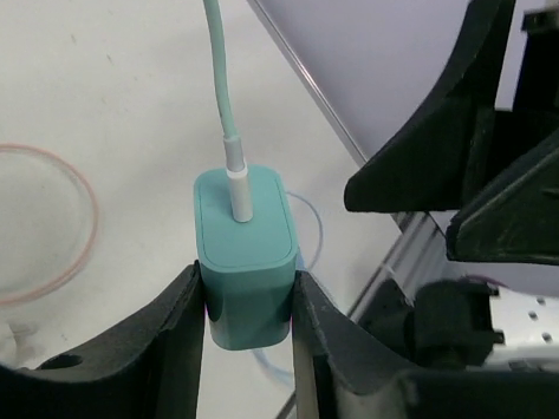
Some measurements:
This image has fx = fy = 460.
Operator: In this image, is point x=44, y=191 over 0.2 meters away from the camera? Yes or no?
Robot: yes
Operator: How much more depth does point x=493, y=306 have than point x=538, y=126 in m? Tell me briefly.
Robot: By about 0.237 meters.
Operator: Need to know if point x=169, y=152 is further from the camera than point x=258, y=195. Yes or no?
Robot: yes
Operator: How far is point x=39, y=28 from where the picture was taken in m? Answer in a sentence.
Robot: It's about 0.415 meters away.
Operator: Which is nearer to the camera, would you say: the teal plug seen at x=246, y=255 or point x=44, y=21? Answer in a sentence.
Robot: I'd say the teal plug seen at x=246, y=255.
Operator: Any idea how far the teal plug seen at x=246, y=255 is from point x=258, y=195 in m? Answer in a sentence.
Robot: They're about 0.022 meters apart.
